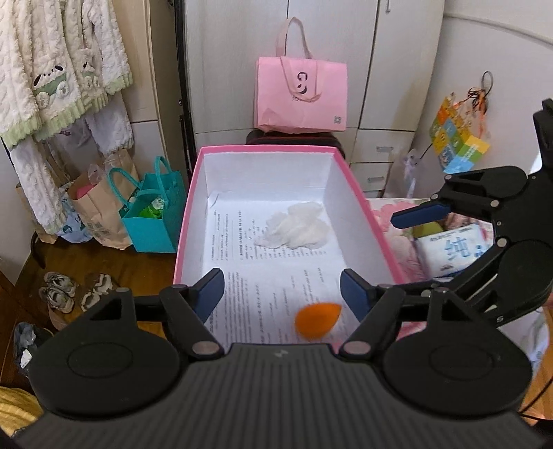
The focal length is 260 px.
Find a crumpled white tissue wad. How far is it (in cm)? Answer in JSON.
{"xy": [297, 226], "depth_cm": 39.4}
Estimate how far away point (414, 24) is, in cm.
72.0
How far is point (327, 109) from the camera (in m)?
0.815
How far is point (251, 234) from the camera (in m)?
0.377
